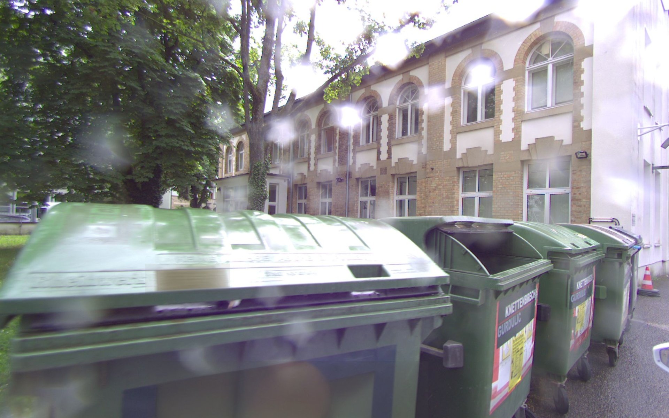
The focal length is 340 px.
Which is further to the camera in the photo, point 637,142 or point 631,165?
point 637,142

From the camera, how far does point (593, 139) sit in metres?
8.73

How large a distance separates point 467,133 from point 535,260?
9.79 m

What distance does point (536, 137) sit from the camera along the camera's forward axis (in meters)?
9.75

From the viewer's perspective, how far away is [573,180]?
9135mm

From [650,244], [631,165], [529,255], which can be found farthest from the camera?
[650,244]

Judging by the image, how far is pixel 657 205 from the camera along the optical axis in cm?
1169

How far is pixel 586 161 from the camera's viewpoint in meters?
8.94

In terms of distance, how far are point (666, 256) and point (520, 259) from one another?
15.9m

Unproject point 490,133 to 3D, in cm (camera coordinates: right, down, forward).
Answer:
(488, -239, 1094)

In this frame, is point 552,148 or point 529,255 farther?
point 552,148

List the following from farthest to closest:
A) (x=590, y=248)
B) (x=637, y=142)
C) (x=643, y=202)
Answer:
(x=643, y=202) > (x=637, y=142) > (x=590, y=248)

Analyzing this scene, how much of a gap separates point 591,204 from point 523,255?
801cm

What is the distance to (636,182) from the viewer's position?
9.15m

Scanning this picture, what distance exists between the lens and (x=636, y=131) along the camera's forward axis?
355 inches

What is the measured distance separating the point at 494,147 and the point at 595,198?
3.08m

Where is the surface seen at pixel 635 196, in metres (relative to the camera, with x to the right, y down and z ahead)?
(7.91, -0.38, 9.09)

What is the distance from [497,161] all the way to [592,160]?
97.7 inches

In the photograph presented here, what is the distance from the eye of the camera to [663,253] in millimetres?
12801

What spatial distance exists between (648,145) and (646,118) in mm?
850

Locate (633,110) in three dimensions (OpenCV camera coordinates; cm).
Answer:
(731, -240, 846)

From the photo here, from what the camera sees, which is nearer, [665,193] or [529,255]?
[529,255]

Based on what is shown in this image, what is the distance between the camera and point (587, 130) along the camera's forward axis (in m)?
8.89
